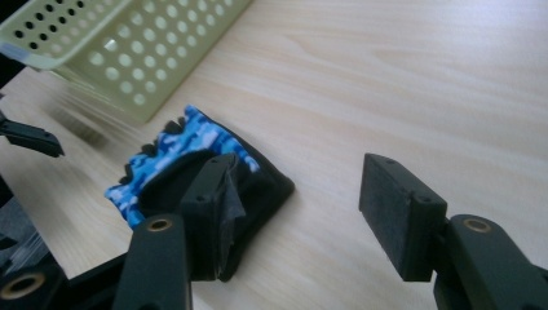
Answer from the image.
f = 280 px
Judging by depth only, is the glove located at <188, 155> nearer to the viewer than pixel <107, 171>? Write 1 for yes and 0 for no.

1

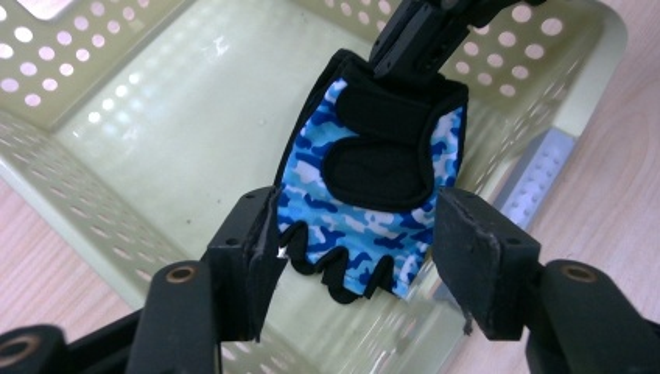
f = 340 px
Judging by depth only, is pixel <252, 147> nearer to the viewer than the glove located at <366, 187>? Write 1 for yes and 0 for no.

0

